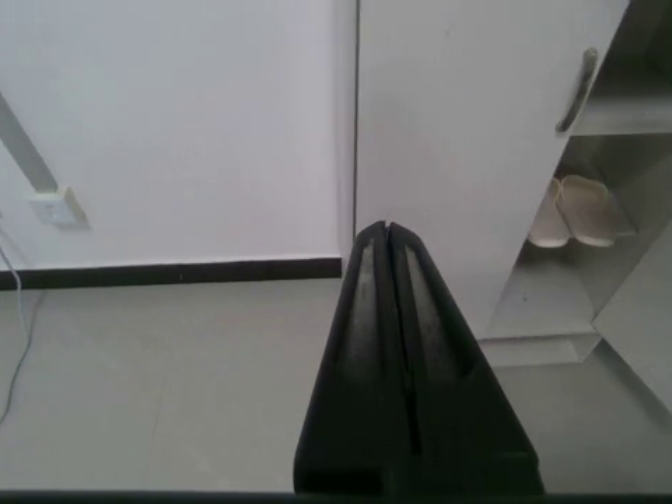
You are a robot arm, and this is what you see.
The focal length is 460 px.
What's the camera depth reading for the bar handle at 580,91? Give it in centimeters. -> 53.3 centimeters
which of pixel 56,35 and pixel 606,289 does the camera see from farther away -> pixel 606,289
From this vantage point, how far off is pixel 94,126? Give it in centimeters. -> 93.1 centimeters
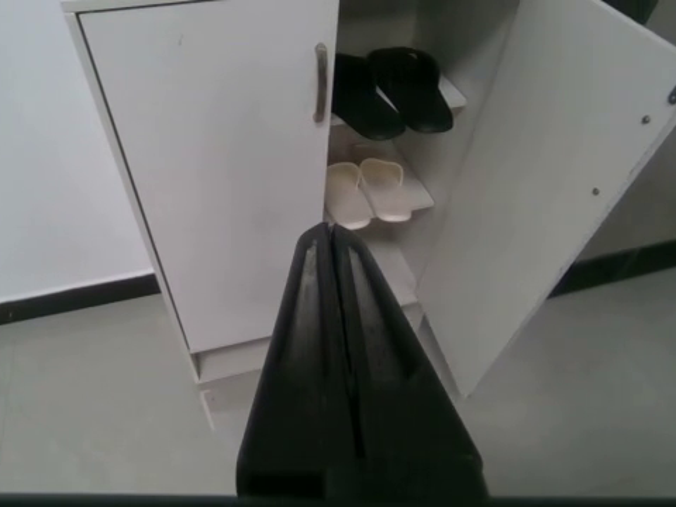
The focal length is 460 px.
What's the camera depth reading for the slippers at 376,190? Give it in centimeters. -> 99.5 centimeters
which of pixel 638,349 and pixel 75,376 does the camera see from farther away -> pixel 638,349
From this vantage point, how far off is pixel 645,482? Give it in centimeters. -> 108.9 centimeters
